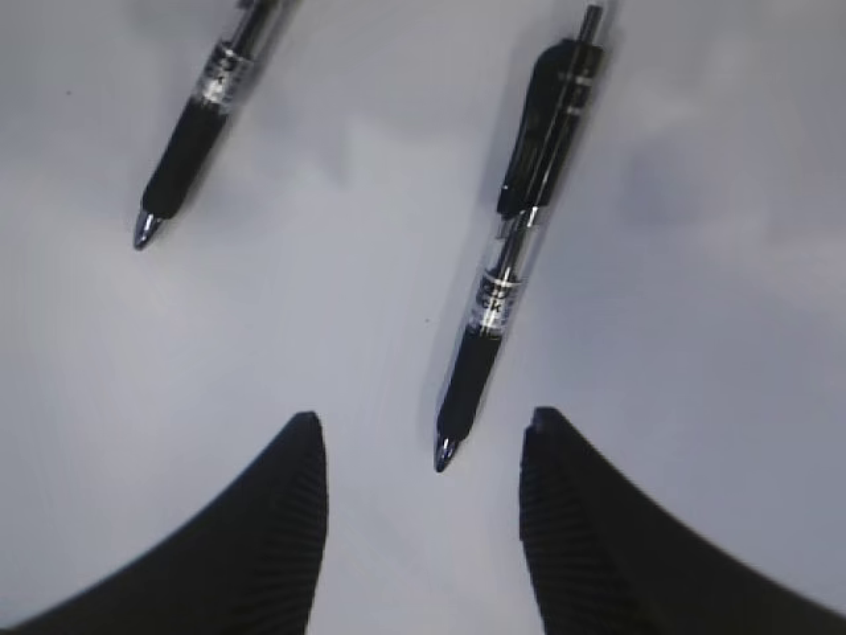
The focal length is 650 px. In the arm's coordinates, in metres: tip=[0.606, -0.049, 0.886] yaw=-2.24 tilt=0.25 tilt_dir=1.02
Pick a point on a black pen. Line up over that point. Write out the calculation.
Black pen: at (565, 69)
Going straight down, the gripper lands at: (480, 264)
Error right in the picture ≈ 0.019 m
Error up in the picture ≈ 0.055 m
Picture right, in the arm's axes = (cos(yaw), sin(yaw)) = (cos(-2.24), sin(-2.24)) = (-0.620, -0.784)
Picture up, in the arm's axes = (-sin(yaw), cos(yaw)) = (0.784, -0.620)
Move = error right × picture right + error up × picture up = 0.019 × (-0.620, -0.784) + 0.055 × (0.784, -0.620) = (0.031, -0.049) m
Target = tip + move = (0.606, -0.049) + (0.031, -0.049) = (0.637, -0.098) m
Distance to move = √(0.031² + (-0.049)²) = 0.058 m
Lined up to begin with (within 0.02 m)? 0.058 ≥ 0.02, so no
